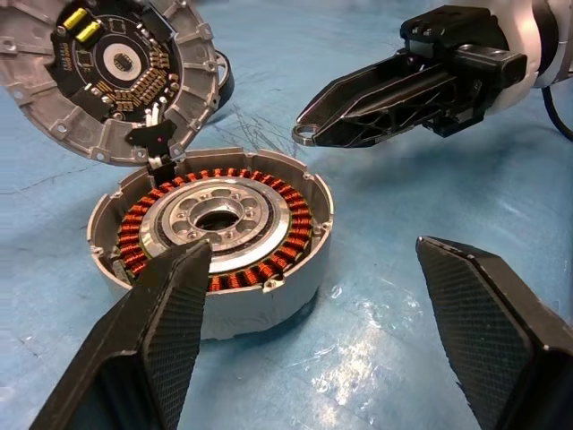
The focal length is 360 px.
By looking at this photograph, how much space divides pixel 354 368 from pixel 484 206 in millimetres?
130

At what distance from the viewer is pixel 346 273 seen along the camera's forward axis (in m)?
0.162

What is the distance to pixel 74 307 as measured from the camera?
145 mm

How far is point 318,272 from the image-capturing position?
0.137m

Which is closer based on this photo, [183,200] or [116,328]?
[116,328]

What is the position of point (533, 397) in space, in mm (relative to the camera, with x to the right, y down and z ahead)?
(44, 32, 61)

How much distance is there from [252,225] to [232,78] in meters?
0.184

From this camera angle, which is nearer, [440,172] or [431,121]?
[431,121]

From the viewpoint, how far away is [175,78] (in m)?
0.171

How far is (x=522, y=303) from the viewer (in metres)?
0.066

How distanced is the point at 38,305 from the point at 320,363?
0.119 meters

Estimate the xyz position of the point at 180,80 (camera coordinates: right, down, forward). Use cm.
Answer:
(-5.3, -6.9, 17.3)

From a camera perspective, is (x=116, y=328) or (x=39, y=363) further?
(x=39, y=363)

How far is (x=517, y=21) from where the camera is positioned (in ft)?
0.545

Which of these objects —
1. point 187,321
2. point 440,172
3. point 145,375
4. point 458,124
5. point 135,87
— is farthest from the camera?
point 440,172

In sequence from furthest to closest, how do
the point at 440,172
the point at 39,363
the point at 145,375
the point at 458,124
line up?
the point at 440,172 → the point at 458,124 → the point at 39,363 → the point at 145,375

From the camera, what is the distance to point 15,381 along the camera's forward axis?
0.122m

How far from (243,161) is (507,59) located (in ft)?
0.419

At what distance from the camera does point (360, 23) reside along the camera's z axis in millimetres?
521

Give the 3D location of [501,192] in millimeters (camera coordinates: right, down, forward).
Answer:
(131, -17, 210)

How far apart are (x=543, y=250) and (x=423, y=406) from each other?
0.113m

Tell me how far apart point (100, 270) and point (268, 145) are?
0.155 metres

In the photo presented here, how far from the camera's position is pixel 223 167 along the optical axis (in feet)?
0.587
